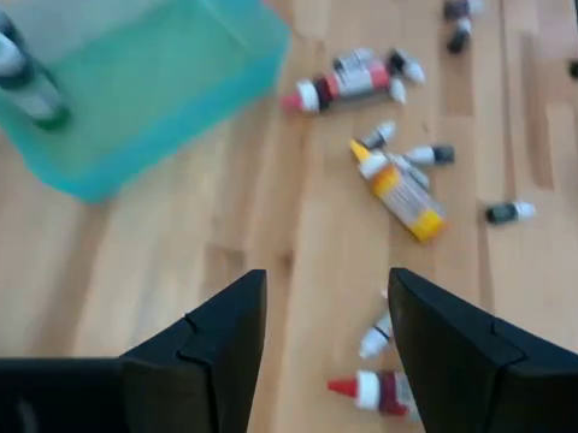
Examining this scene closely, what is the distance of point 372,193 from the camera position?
1.306ft

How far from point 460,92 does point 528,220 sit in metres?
0.17

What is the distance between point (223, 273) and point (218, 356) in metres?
0.30

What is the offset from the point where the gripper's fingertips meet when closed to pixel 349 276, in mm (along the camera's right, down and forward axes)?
(46, 36, 259)

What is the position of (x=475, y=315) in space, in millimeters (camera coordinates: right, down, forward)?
(36, 19, 74)

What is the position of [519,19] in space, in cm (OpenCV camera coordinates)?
(30.2, -25.8, 50.4)

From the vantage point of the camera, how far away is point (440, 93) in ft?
1.48

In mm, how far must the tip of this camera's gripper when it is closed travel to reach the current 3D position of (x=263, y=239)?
265

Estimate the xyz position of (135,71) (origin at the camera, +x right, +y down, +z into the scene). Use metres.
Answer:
(-0.165, -0.156, 0.422)

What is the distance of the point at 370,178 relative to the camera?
1.241 feet

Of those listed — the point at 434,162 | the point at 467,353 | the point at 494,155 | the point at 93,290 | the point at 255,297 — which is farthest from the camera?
the point at 494,155

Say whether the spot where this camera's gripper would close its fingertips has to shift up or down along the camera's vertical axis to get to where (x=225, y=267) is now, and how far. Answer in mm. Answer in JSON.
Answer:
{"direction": "down", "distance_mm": 27}

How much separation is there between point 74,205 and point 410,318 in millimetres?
363

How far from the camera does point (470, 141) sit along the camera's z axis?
431 millimetres

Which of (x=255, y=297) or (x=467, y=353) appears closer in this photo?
(x=467, y=353)

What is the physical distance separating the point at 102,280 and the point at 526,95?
0.51 m

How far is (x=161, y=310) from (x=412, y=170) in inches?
10.98

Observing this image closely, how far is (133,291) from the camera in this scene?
1.136 feet

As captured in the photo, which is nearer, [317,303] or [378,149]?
[317,303]

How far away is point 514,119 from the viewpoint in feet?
1.47

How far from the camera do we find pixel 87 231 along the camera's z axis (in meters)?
0.36

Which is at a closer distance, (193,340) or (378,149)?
(193,340)

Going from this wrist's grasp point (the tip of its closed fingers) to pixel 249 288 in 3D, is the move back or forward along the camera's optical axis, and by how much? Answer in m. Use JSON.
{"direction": "back", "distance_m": 0.018}

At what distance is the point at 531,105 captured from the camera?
457mm

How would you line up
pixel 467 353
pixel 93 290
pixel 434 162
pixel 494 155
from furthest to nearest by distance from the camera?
1. pixel 494 155
2. pixel 434 162
3. pixel 93 290
4. pixel 467 353

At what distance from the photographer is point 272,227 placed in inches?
14.85

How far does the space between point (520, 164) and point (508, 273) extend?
13.0cm
